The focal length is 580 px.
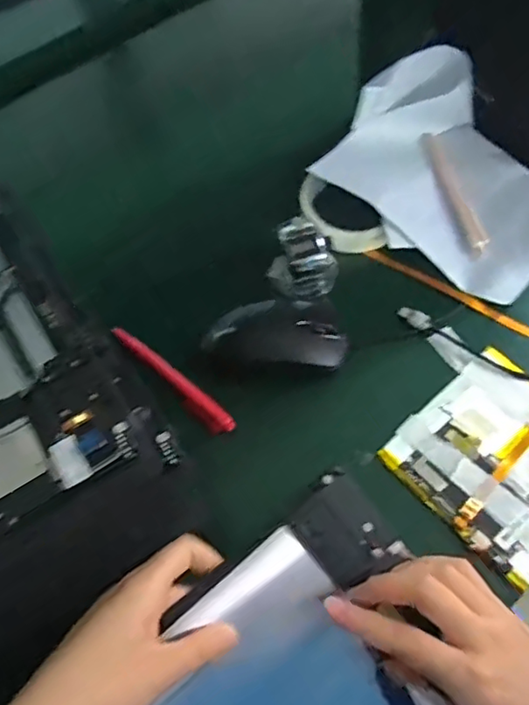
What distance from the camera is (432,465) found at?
0.399 metres

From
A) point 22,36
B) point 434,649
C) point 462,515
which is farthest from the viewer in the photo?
point 22,36

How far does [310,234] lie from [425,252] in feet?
0.332

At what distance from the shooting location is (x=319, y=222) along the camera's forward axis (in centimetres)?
49.9

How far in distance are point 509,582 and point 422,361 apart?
169 millimetres

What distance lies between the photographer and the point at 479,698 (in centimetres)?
26.6

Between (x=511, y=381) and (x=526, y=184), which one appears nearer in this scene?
(x=511, y=381)

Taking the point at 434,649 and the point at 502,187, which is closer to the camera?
the point at 434,649

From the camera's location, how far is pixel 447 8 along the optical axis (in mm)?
490

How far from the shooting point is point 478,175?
51.8 cm

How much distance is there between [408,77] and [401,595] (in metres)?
0.424

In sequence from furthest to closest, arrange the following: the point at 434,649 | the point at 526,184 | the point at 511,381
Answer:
the point at 526,184 → the point at 511,381 → the point at 434,649

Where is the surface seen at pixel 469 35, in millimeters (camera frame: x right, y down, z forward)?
(171, -260, 491)

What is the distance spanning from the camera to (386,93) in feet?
1.682

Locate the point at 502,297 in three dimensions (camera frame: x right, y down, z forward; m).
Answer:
(0.188, -0.042, 0.453)

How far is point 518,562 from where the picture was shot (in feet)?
1.183

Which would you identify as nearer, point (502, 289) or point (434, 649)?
point (434, 649)

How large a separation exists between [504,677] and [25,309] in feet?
0.972

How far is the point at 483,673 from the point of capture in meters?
0.264

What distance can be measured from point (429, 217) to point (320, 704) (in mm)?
380

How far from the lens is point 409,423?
1.359 feet

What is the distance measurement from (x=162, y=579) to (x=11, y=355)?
0.450 ft

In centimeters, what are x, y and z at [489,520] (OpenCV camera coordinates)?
(15.0, 11.2, 37.4)
